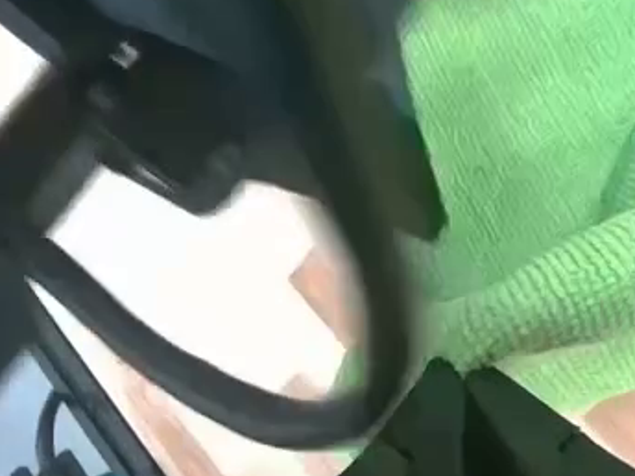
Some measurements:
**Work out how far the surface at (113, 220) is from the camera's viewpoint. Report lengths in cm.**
26.0 centimeters

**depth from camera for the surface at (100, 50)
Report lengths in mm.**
108 millimeters

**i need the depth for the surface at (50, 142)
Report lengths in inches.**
4.3 inches

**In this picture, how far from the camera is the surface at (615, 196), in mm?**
163 millimeters

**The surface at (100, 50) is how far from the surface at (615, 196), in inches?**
5.3 inches

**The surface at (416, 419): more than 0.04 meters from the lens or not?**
Yes

